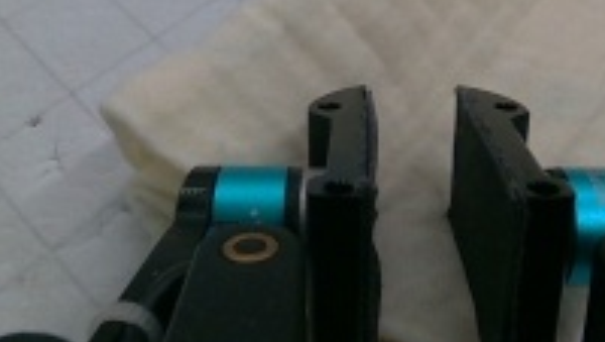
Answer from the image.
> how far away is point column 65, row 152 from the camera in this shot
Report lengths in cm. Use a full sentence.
Point column 65, row 152 sits 12.2 cm from the camera.
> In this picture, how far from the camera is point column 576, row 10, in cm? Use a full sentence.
In camera coordinates, point column 576, row 10 has a depth of 13.0 cm.
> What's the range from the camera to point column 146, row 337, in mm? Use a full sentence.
Point column 146, row 337 has a depth from the camera of 65 mm.
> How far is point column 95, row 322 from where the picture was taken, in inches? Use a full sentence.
Relative to the camera, point column 95, row 322 sits at a depth of 2.6 in.
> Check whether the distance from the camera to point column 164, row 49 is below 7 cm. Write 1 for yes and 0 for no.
0
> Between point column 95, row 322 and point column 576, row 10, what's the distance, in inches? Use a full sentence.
A string stretched from point column 95, row 322 to point column 576, row 10 would measure 4.3 in.
